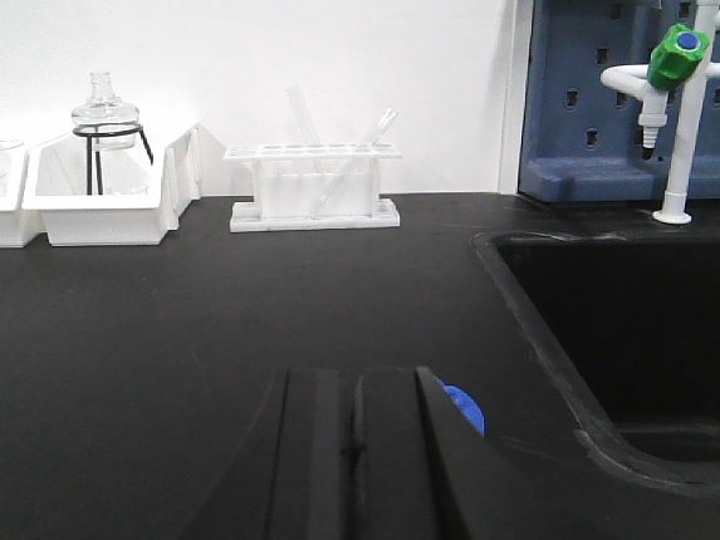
What's the distance from my viewpoint to the recessed black sink basin seen at <654, 325>? Report lengths in millimetres.

Approx. 782 millimetres.

